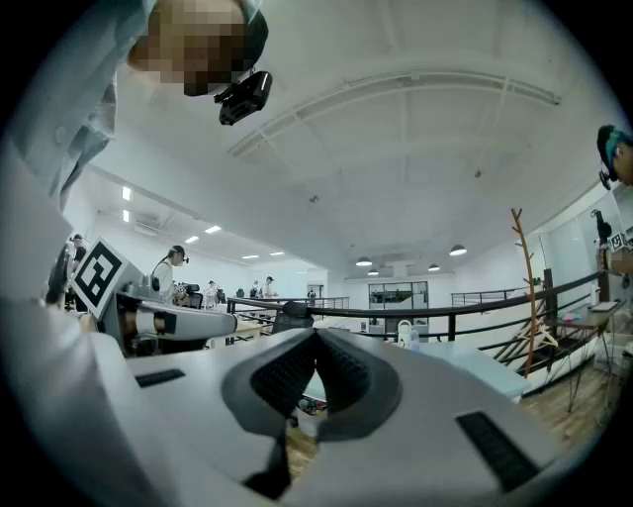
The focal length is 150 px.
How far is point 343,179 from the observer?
3220mm

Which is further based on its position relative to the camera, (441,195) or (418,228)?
(418,228)

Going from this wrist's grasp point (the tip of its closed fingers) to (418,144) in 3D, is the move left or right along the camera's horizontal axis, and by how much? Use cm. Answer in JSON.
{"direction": "right", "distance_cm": 187.4}

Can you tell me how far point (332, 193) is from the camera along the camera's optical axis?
367.8 centimetres

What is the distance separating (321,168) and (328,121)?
3.434 ft

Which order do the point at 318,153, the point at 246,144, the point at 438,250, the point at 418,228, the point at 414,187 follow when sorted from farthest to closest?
the point at 438,250 > the point at 418,228 > the point at 414,187 > the point at 318,153 > the point at 246,144

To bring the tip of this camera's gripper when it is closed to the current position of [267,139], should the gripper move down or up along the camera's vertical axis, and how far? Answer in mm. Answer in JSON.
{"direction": "up", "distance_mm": 1952}

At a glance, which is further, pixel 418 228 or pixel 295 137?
pixel 418 228

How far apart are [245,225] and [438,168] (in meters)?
4.286

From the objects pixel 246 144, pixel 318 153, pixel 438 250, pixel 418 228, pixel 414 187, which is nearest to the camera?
pixel 246 144

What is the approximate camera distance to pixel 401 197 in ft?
11.744

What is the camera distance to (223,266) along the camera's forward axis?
611.6 cm

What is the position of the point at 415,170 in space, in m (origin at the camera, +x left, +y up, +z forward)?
(-2.145, 1.844, 2.689)

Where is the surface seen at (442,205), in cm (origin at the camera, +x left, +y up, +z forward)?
(-363.7, 143.8, 351.3)

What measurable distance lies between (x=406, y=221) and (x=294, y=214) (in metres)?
3.634

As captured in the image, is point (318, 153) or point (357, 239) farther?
point (357, 239)

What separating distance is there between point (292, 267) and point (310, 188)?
3607mm

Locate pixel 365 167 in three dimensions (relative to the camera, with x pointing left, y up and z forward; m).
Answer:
(-1.005, 1.853, 2.849)

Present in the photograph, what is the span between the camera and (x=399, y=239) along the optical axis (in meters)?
5.583

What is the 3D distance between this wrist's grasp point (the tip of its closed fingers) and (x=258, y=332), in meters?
1.935

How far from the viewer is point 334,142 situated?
7.606ft

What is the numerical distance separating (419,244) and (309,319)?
637.4 cm

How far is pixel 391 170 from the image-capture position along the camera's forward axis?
2823mm

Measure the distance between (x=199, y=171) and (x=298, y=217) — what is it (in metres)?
2.550

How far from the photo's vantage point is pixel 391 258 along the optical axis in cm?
637.9

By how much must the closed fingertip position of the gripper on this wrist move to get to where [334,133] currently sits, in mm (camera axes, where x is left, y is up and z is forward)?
(-289, 2145, 2042)

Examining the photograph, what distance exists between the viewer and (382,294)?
6.089 metres
